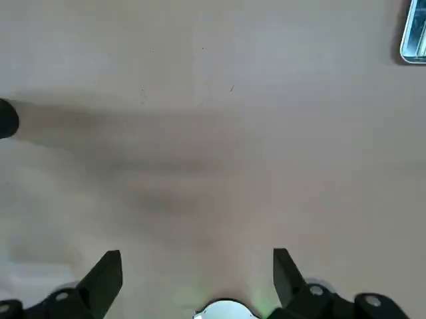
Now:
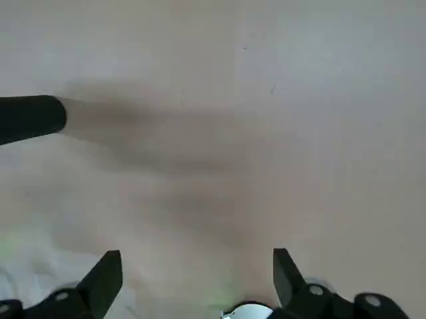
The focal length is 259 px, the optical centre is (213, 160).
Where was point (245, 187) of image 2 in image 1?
[210, 185]
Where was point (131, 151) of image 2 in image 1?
[92, 155]
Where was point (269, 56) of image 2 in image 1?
[227, 54]
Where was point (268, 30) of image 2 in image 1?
[225, 30]
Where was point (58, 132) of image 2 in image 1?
[10, 137]
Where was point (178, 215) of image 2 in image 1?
[145, 217]
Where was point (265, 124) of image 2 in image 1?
[226, 122]
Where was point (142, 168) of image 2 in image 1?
[104, 171]
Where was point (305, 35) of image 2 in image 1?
[260, 34]
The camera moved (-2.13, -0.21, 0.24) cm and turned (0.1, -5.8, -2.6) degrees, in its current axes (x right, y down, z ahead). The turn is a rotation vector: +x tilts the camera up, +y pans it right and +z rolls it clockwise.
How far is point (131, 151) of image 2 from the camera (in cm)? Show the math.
In image 1: (92, 155)
Lens distortion: small
With the camera's turn undone = (92, 155) rotated by (-0.1, 5.8, 2.6) degrees = (123, 151)
Disparity in x = 123 - 131 = -8 px, too small to triangulate
Estimated depth ≈ 62.6 cm
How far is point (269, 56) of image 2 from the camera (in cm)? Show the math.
In image 1: (227, 54)
Lens distortion: small
With the camera's turn undone = (227, 54) rotated by (-0.1, 5.8, 2.6) degrees = (258, 55)
Disparity in x = 258 - 269 = -11 px
Pixels from centre = 258 - 213 = 45 px
Depth = (focal length * move right - pixels from centre * move ahead) / disparity = (259 * (-2.13) - 45 * 0.24) / (-11) = (-551.67 - 10.8) / (-11) = -562.47 / (-11) = 51.1 cm
